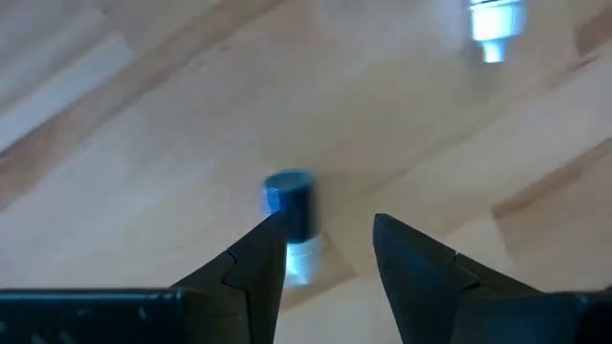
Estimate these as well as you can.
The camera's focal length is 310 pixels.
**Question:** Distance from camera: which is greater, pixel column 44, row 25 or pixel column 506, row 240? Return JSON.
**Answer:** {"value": "pixel column 506, row 240"}

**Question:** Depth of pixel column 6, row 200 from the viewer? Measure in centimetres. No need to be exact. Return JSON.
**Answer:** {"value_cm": 11}

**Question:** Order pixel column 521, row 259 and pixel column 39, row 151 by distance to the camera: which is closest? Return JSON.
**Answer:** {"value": "pixel column 39, row 151"}

